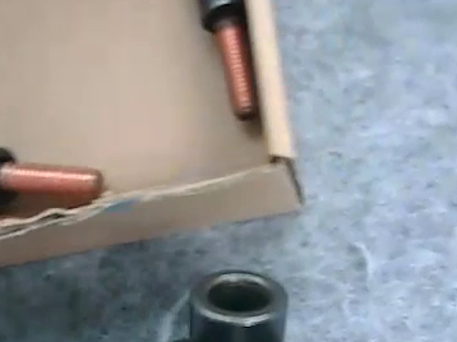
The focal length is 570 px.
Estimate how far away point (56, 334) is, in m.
0.184
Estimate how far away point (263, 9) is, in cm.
13.4
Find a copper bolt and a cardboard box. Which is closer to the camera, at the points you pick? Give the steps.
Copper bolt: at (230, 32), depth ~ 17.6 cm
Cardboard box: at (54, 51), depth ~ 19.7 cm
Compare the depths: 17.6 < 19.7
Closer: copper bolt
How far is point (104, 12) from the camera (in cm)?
19.7
